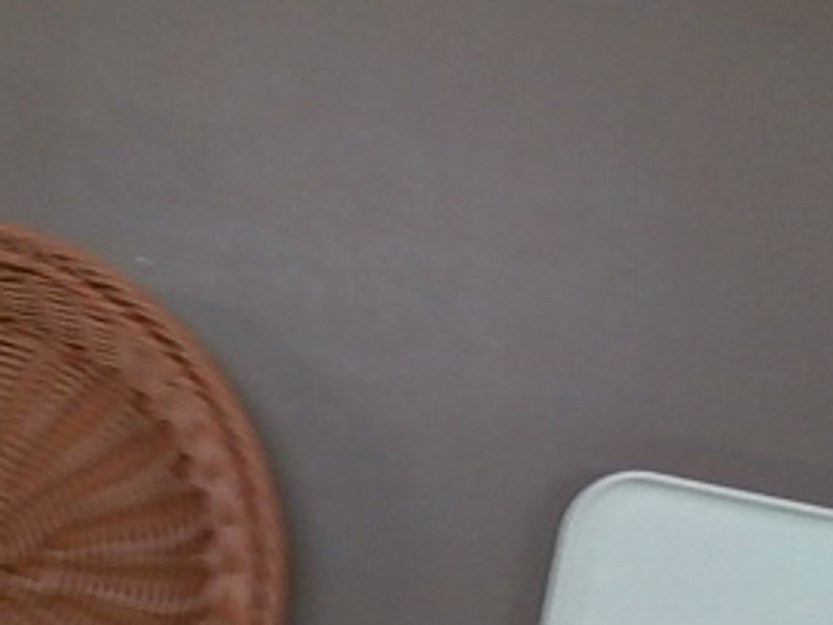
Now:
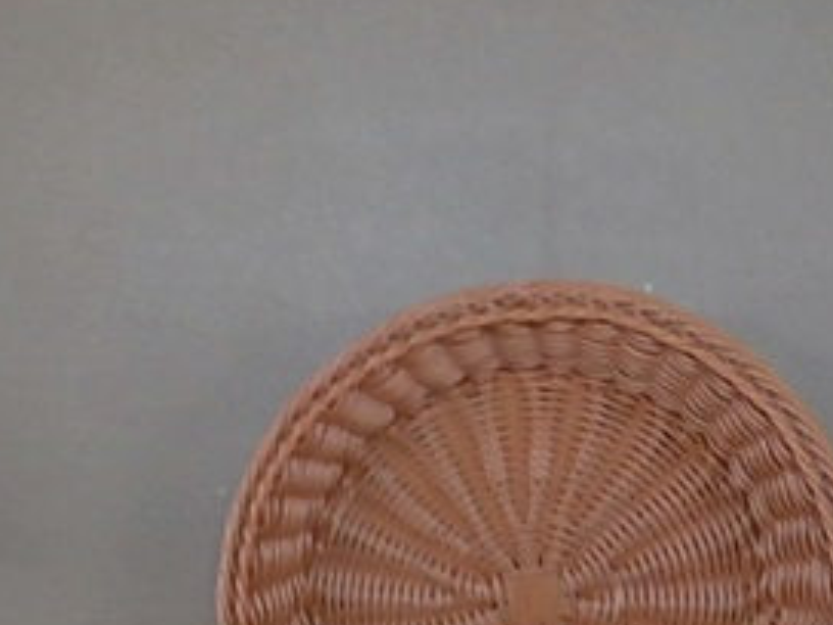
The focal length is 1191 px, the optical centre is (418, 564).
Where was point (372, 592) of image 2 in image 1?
out of view
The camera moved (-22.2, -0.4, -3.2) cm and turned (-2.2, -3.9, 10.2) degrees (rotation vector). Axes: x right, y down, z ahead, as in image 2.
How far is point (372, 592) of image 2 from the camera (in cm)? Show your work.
Same point in image 1: out of view, so can't triangulate
Depth: about 58.1 cm
